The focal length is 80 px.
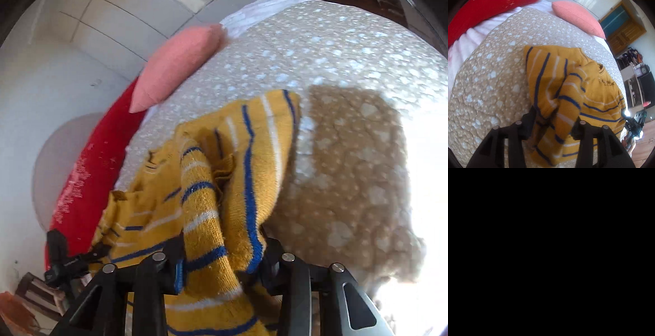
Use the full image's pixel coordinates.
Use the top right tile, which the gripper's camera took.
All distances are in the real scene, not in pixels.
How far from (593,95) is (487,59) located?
0.878ft

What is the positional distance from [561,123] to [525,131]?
3.8 centimetres

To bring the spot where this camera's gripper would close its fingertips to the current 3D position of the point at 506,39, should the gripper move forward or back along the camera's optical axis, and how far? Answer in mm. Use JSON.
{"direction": "forward", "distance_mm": 23}

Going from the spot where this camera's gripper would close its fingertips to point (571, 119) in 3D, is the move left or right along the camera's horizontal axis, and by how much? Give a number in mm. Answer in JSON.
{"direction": "right", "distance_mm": 23}

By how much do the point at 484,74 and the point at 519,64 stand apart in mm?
76

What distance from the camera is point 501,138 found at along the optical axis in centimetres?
5.7

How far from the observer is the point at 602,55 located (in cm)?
37.2

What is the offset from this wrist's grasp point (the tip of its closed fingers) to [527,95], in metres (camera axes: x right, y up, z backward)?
(-0.040, 0.018, -0.007)

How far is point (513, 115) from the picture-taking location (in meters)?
0.114

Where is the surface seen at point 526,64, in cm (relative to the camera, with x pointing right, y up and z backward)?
(-5.0, 4.5, -15.4)

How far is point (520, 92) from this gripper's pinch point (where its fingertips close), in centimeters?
5.8

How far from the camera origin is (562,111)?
8.4 centimetres

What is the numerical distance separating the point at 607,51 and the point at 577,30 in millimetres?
348

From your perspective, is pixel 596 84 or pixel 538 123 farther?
pixel 596 84

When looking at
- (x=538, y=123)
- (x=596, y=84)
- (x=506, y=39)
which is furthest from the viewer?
(x=596, y=84)

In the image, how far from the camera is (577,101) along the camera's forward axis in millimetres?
87

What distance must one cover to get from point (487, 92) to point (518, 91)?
0.193ft

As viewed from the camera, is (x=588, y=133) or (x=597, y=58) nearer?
(x=588, y=133)

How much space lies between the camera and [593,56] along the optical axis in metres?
0.308

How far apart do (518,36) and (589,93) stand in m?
0.244

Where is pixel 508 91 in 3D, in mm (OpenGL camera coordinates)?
(-73, -8, -124)

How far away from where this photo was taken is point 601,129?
2.48 inches

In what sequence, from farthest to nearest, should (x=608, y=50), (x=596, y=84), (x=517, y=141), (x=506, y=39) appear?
1. (x=608, y=50)
2. (x=596, y=84)
3. (x=506, y=39)
4. (x=517, y=141)

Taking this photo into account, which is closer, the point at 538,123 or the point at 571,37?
the point at 538,123

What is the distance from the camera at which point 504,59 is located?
13.8 cm

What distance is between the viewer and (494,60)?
0.126m

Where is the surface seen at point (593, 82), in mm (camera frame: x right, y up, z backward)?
(123, 12, -201)
